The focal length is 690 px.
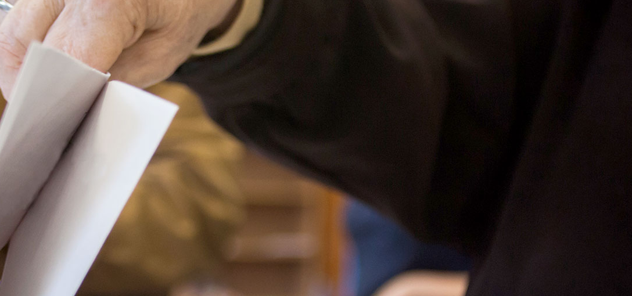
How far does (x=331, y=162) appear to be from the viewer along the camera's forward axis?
1.85ft

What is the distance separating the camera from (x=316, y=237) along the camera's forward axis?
3.76 meters

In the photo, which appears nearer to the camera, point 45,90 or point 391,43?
point 45,90

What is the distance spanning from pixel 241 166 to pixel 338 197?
0.55 meters

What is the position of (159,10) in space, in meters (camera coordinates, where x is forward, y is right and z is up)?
(0.34, -0.08, 0.07)

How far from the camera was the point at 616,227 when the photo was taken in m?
0.52

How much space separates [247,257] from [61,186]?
336 cm

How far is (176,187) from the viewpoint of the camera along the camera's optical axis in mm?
988

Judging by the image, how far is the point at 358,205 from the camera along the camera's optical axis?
4.90 ft

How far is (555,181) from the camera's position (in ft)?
1.85

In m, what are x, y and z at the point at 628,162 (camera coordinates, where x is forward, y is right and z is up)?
(0.54, 0.23, -0.01)

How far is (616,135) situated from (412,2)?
19cm

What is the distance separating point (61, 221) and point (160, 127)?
63mm

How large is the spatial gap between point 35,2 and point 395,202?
0.37 meters

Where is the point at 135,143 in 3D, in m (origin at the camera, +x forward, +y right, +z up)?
(0.23, -0.06, 0.00)

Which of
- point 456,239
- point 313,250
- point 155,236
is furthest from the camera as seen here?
point 313,250

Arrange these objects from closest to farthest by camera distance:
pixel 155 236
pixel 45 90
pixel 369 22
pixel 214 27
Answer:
pixel 45 90, pixel 214 27, pixel 369 22, pixel 155 236

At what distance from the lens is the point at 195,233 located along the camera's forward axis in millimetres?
990

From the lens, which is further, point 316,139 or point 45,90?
point 316,139

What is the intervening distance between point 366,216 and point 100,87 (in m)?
1.21

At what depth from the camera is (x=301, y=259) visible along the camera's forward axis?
12.2 feet

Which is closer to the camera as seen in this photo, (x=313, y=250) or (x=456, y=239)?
(x=456, y=239)

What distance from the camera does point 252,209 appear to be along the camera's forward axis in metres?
3.74
